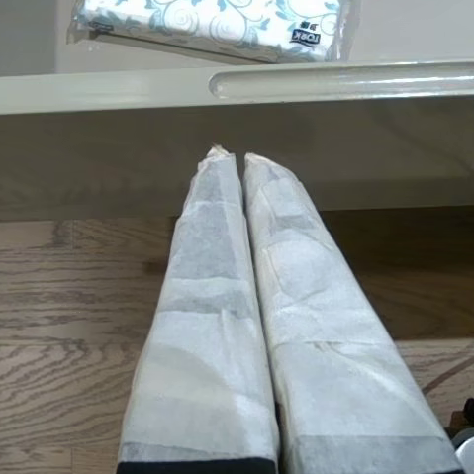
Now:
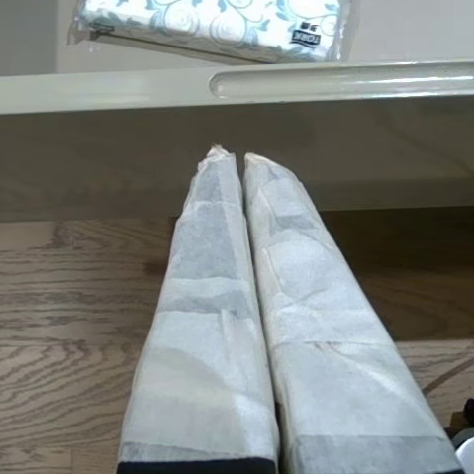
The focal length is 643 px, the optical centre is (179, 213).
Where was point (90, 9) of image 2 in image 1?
[89, 8]
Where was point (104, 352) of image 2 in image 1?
[103, 352]
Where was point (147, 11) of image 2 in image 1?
[147, 10]
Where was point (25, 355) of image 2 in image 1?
[24, 355]
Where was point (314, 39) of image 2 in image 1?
[314, 38]
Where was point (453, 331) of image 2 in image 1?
[453, 331]
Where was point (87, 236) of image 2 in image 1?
[87, 235]
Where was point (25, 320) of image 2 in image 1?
[24, 319]
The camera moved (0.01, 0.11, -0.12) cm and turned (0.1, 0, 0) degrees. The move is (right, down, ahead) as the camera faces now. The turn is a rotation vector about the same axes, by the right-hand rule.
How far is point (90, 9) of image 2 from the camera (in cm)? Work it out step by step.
Match in image 1: (89, 8)
Lens distortion: small
Corrected for the turn = (89, 8) rotated by (-0.1, 0, 0) degrees = (89, 9)
Shift in x = 89 − 90 = -1 px, too small to triangulate
Depth by eye ≈ 49.7 cm
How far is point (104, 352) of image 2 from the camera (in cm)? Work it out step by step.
Match in image 1: (103, 352)
Lens distortion: small
Corrected for the turn = (103, 352) rotated by (-0.1, 0, 0) degrees = (103, 353)
Shift in x = 103 − 104 = -1 px, too small to triangulate
Depth by eye ≈ 85.9 cm
